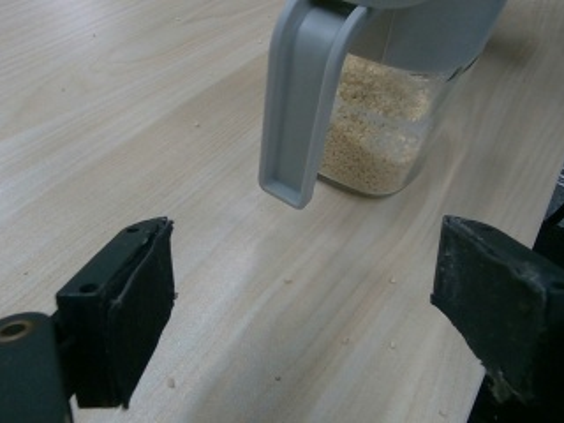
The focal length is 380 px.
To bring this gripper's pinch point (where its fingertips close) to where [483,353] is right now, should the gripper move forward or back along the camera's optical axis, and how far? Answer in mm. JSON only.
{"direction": "back", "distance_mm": 32}

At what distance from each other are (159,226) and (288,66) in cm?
6.3

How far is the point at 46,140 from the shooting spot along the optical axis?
19.7 centimetres

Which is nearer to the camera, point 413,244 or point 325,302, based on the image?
point 325,302

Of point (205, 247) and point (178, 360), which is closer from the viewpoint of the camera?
point (178, 360)

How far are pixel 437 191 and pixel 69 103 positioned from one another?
0.209 m

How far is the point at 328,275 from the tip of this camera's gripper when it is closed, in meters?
0.050

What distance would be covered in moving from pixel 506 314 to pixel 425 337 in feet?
0.249

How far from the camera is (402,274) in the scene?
0.162 metres

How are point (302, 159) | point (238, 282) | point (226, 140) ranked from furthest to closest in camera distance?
point (226, 140) → point (238, 282) → point (302, 159)

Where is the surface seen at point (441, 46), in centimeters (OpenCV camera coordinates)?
(5.1, -5.3, 12.4)

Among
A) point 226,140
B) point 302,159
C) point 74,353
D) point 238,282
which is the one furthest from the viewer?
point 226,140

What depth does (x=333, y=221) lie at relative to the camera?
0.177 meters

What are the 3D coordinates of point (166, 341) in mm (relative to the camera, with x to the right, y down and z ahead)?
(-42, 47, 137)

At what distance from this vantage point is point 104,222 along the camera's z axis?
0.548ft

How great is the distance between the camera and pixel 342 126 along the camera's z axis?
6.28 inches

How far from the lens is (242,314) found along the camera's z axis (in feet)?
0.478

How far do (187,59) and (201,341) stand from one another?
192 mm

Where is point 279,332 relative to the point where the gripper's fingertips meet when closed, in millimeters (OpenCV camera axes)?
(-9, 37, 29)

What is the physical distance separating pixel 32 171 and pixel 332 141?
0.144 m

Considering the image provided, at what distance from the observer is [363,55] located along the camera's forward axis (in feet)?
0.423

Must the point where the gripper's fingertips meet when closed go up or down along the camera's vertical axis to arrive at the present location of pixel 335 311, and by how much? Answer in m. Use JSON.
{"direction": "down", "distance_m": 0.031}

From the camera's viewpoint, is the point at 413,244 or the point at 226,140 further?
the point at 226,140

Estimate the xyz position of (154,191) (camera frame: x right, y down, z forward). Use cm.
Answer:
(-6.1, -1.0, 18.1)

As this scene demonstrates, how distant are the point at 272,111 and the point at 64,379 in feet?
0.320

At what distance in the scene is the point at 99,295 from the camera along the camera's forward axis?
0.202ft

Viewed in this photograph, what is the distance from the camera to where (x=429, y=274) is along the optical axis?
0.163 m
